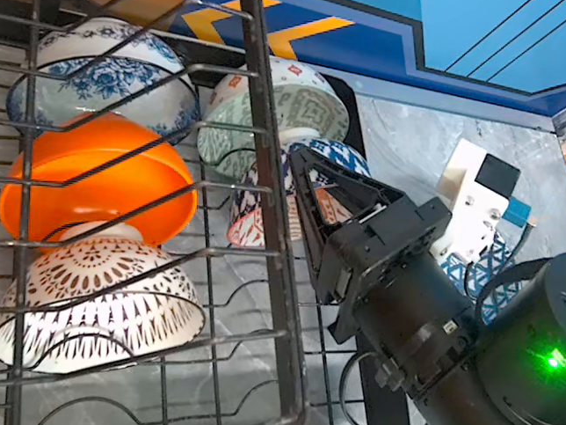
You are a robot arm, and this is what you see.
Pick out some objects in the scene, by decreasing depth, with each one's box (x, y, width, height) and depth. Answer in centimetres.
1. white patterned bowl: [196, 58, 154, 124], 43.3 cm
2. blue and white bowl: [6, 56, 194, 80], 38.0 cm
3. white patterned bowl: [35, 16, 149, 57], 35.2 cm

